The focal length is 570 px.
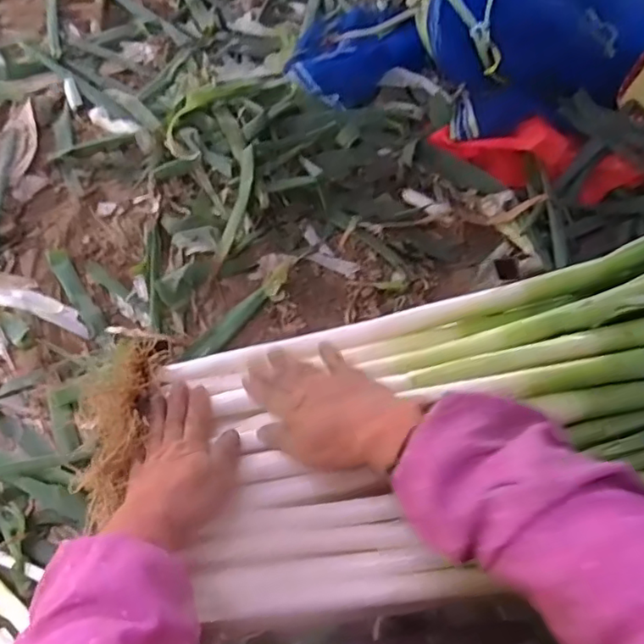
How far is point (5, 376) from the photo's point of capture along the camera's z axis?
2.819ft

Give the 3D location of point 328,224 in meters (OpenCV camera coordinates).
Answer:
(0.006, -0.176, 1.102)

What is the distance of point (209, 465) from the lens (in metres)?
0.43

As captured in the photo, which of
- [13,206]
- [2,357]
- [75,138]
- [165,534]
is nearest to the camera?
[165,534]

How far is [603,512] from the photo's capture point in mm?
283

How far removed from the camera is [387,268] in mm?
1070

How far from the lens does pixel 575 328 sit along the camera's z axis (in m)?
0.49

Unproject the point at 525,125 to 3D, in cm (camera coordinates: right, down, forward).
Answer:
(39.6, -38.0, 123.3)

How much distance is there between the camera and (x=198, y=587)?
451 millimetres

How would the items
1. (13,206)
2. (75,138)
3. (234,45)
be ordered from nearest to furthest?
(13,206) < (75,138) < (234,45)

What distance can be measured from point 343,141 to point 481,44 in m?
0.33

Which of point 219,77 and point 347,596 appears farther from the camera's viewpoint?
point 219,77

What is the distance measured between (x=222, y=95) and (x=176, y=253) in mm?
343

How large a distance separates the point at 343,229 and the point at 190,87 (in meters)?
0.43

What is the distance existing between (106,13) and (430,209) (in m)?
0.86

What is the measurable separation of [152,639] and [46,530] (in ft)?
1.83

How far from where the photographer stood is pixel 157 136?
3.627 ft

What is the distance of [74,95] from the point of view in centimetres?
117.5

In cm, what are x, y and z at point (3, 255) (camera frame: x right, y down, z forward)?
(-56.3, -11.4, 97.6)

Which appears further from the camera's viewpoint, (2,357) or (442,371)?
(2,357)

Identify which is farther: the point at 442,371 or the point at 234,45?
the point at 234,45

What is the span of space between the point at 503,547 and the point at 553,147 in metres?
0.98

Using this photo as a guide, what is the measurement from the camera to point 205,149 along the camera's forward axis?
109.3cm
